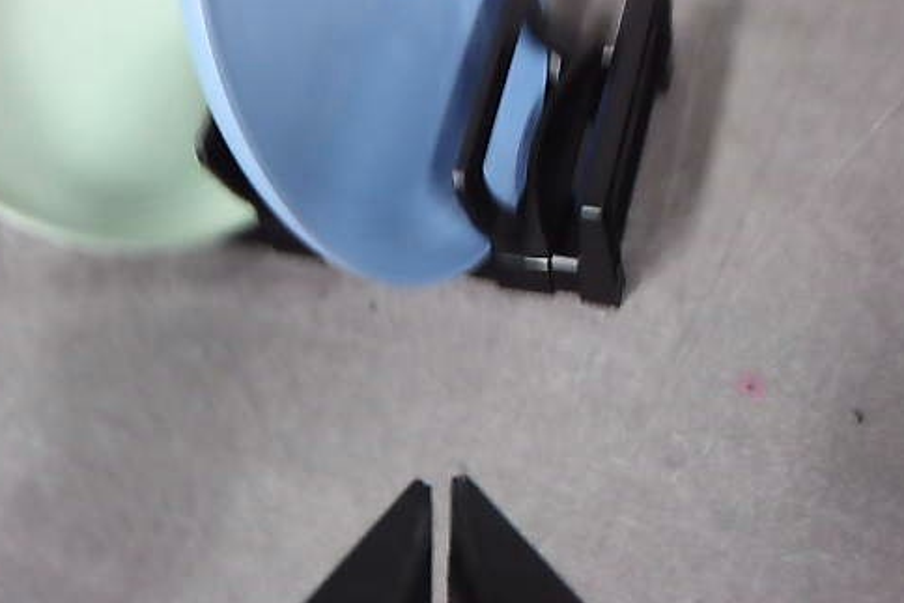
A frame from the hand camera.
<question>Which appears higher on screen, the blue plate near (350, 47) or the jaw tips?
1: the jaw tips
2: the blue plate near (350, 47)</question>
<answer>2</answer>
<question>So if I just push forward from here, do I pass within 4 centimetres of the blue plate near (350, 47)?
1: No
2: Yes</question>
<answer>1</answer>
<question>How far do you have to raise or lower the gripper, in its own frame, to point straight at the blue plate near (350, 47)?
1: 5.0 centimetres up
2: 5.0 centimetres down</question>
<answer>1</answer>
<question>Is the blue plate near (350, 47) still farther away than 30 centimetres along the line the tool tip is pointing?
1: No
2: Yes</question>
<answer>1</answer>
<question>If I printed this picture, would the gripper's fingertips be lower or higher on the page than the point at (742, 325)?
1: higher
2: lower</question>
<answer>2</answer>
